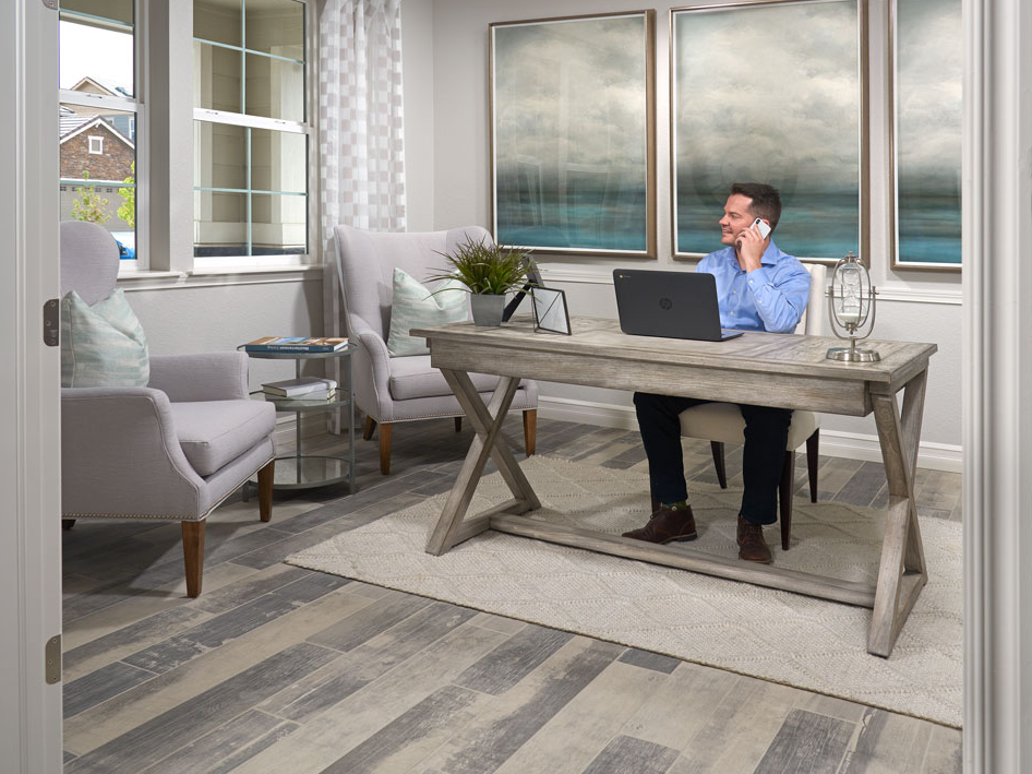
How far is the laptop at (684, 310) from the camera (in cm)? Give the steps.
Edge pixels: (619, 325), (741, 332)
Actual span ≈ 35.9 cm
Span in the image = √((741 − 619)² + (332 − 325)²) = 122 px
Focal length ≈ 920 px
Distance from the camera = focal length × actual span ÷ span in the image = 920 × 35.9 ÷ 122 = 270.7 cm
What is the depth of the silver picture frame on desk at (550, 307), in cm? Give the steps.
Edge pixels: (546, 287), (553, 333)
Actual span ≈ 14.6 cm
Span in the image = √((553 − 546)² + (333 − 287)²) = 47 px
Distance from the camera = focal length × actual span ÷ span in the image = 920 × 14.6 ÷ 47 = 285.8 cm
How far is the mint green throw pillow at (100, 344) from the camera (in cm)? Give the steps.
Edge pixels: (115, 289), (114, 388)
Actual span ≈ 30.1 cm
Span in the image = √((115 − 114)² + (388 − 289)²) = 99 px
Distance from the camera = focal length × actual span ÷ span in the image = 920 × 30.1 ÷ 99 = 279.7 cm
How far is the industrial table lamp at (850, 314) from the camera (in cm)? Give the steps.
Edge pixels: (852, 253), (852, 362)
Actual span ≈ 28.2 cm
Span in the image = 362 − 253 = 109 px
Distance from the camera = focal length × actual span ÷ span in the image = 920 × 28.2 ÷ 109 = 238.0 cm
